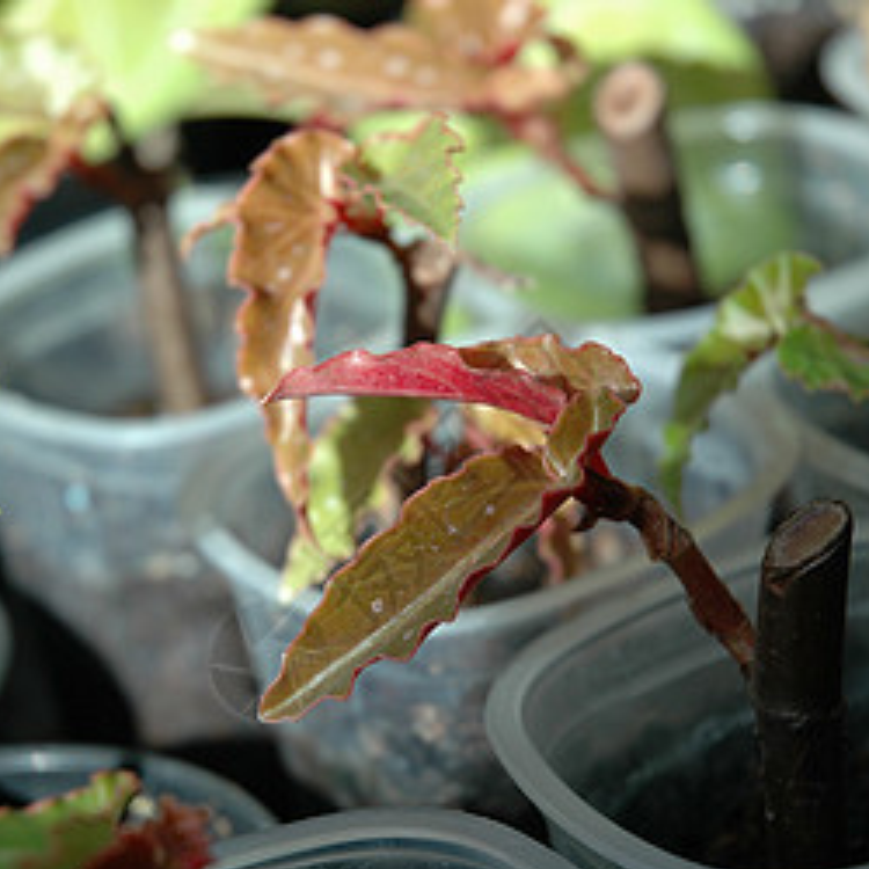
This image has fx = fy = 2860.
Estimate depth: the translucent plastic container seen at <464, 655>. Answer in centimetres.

around 46.4 centimetres

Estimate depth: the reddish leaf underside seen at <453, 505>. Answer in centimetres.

around 40.0 centimetres

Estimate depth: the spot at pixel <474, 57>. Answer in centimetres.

around 52.1 centimetres

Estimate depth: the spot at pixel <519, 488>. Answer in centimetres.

around 40.2 centimetres

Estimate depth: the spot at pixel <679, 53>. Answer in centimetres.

around 62.5 centimetres

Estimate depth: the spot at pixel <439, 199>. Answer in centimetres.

around 42.1 centimetres

